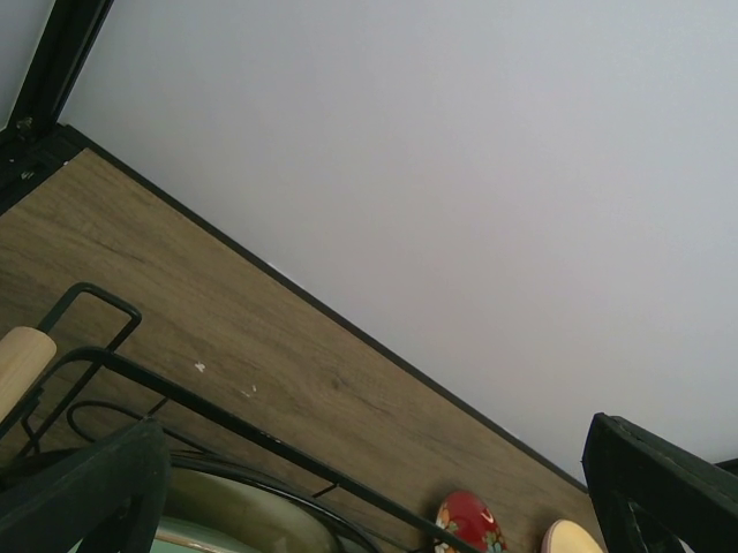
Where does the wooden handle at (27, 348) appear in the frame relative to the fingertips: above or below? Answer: Above
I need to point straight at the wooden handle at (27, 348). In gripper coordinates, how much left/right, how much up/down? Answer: Left 14cm, down 3cm
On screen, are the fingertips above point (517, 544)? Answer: Yes
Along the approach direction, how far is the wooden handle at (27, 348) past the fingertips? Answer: 8cm
